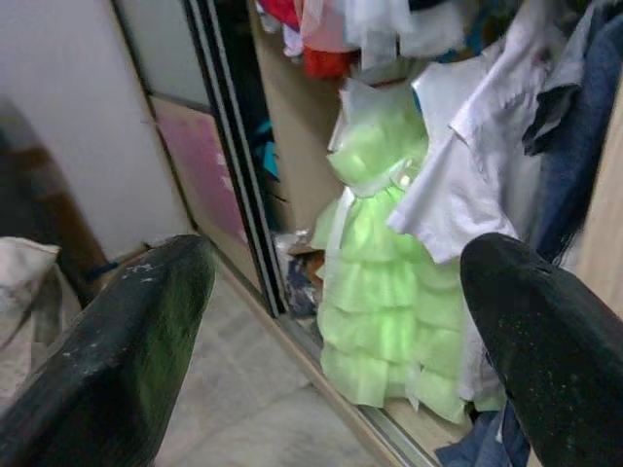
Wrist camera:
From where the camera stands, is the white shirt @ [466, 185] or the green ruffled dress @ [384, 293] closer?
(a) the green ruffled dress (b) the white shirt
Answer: b
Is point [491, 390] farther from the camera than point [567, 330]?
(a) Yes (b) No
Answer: a
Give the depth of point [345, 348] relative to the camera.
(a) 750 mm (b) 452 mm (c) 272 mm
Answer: a
